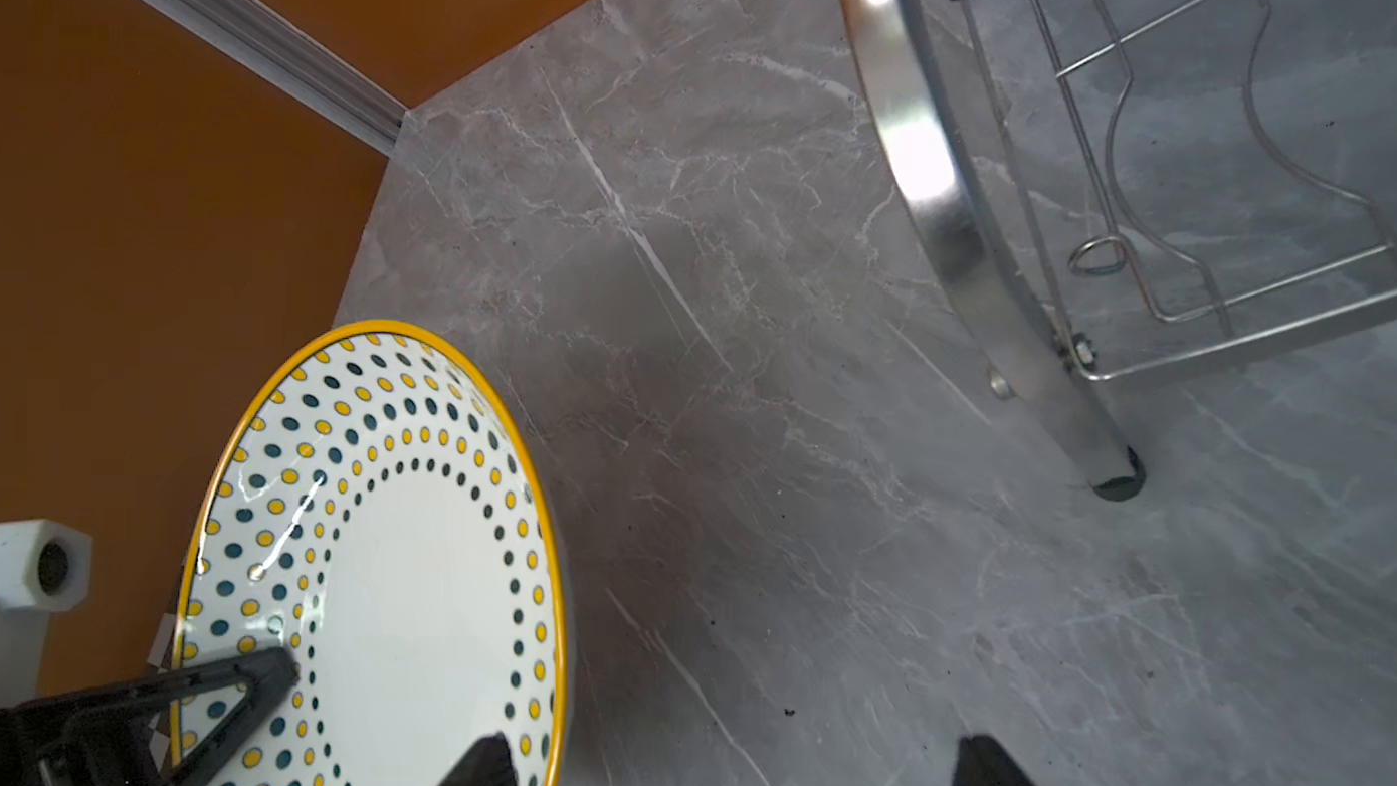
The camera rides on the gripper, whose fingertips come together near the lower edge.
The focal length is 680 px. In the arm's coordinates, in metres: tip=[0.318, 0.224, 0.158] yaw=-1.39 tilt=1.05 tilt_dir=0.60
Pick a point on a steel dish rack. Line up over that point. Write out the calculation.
Steel dish rack: pixel (920, 144)
Going straight down, the gripper lands at: (1035, 760)
Offset right in the image ≈ 0.034 m (measured in the arm's xy plane; from this camera angle, the point appears left of the landing spot)
Offset up in the image ≈ 0.093 m
Image right, in the arm's axes = (cos(yaw), sin(yaw)) = (cos(-1.39), sin(-1.39)) = (0.180, -0.984)
Image up, in the arm's axes = (-sin(yaw), cos(yaw)) = (0.984, 0.180)
Move = offset right × image right + offset up × image up = 0.034 × (0.180, -0.984) + 0.093 × (0.984, 0.180) = (0.098, -0.017) m
New position = tip + move = (0.318, 0.224) + (0.098, -0.017) = (0.416, 0.207) m
Distance to move = √(0.098² + (-0.017)²) = 0.099 m
Already lined up (within 0.02 m)? 0.099 ≥ 0.02, so no
